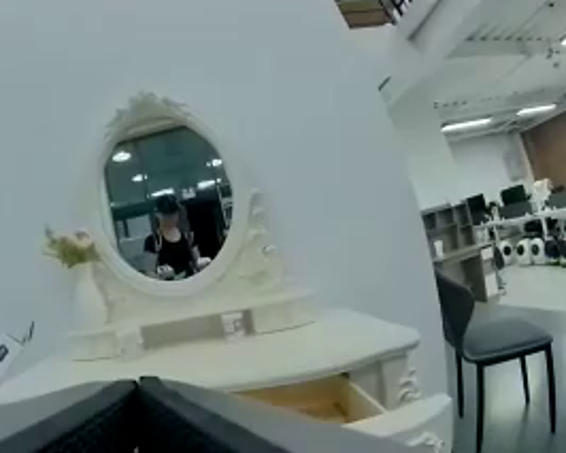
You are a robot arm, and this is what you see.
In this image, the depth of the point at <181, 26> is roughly 1.080 m.
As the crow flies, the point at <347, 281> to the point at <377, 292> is 0.113 m.
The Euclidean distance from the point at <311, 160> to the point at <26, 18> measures 1.352 m.
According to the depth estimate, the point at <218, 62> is 1.087 m from the camera.
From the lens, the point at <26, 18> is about 0.936 m away.
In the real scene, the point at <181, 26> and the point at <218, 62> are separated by 0.223 m, point to point.
